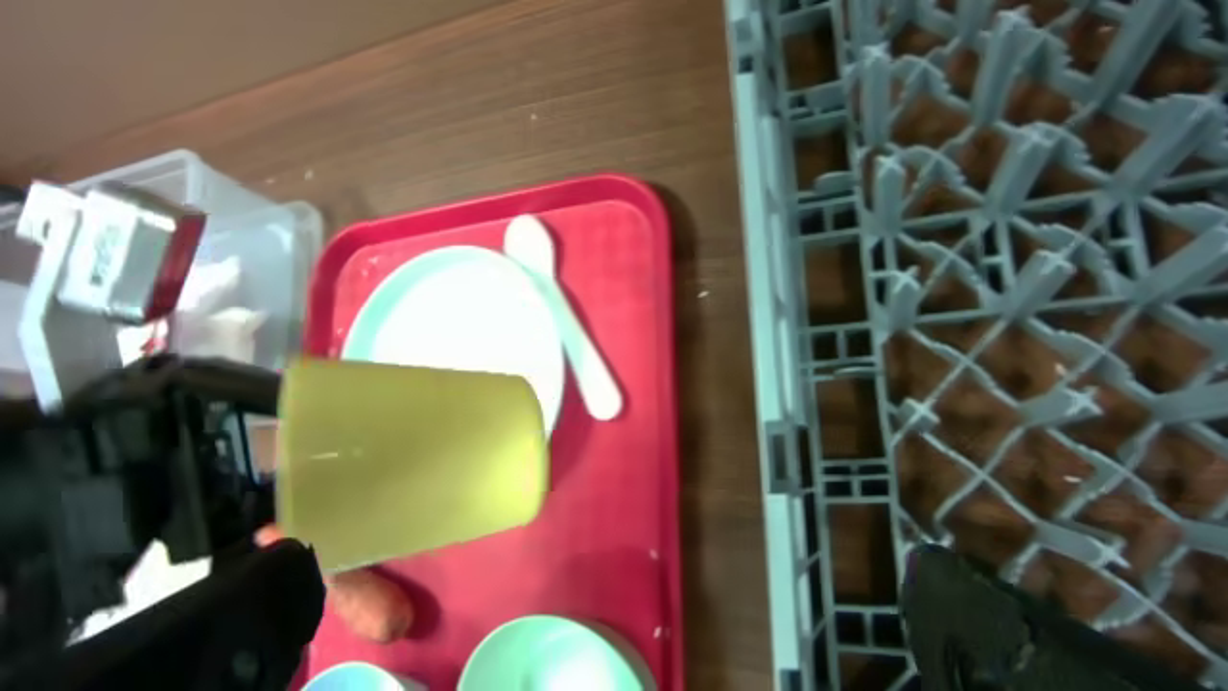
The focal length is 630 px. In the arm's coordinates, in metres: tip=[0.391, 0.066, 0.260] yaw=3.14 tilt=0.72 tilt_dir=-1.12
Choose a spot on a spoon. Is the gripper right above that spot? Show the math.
Spoon: pixel (566, 329)
Spot straight below the gripper: (761, 512)
Error right in the picture ≈ -0.130 m
Error up in the picture ≈ 0.106 m
Picture right, in the arm's axes = (cos(yaw), sin(yaw)) = (cos(3.14), sin(3.14)) = (-1.000, 0.002)
Picture up, in the arm's axes = (-sin(yaw), cos(yaw)) = (-0.002, -1.000)
Move = error right × picture right + error up × picture up = -0.130 × (-1.000, 0.002) + 0.106 × (-0.002, -1.000) = (0.130, -0.106) m
Target = tip + move = (0.391, 0.066) + (0.130, -0.106) = (0.521, -0.040) m
Distance to move = √(0.130² + (-0.106)²) = 0.168 m
Lined up (within 0.02 m)? 0.168 ≥ 0.02, so no
